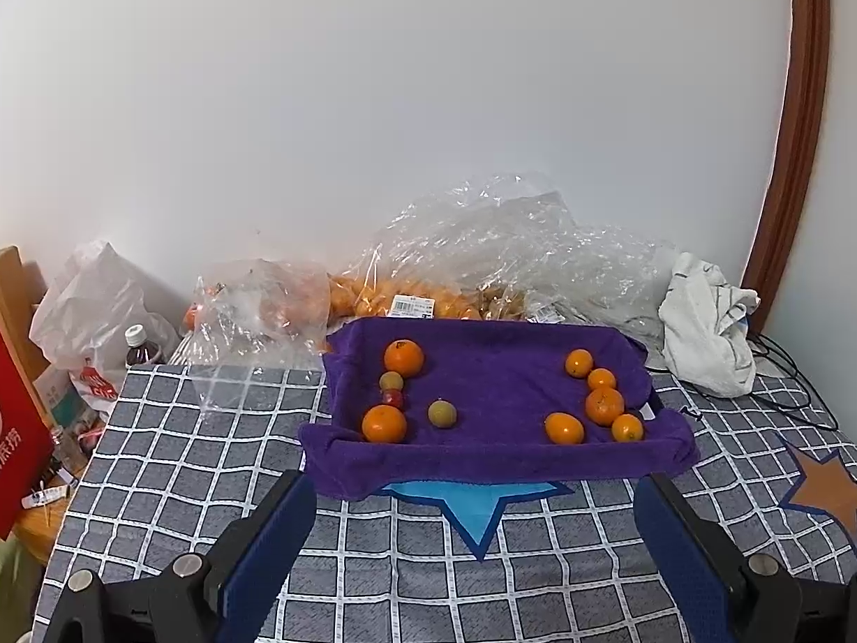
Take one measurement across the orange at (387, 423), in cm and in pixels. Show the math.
Actual size ≈ 4.0 cm
Edges: (361, 423), (406, 423)
Size in pixels = 406 - 361 = 45 px
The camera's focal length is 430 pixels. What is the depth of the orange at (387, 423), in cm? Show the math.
Depth = focal length × actual size / size in pixels = 430 × 4.0 / 45 = 38.2 cm
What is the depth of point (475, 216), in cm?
57.9
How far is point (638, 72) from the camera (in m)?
0.498
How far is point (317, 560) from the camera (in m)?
0.281
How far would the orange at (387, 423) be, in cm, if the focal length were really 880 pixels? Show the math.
Depth = focal length × actual size / size in pixels = 880 × 4.0 / 45 = 78.2 cm
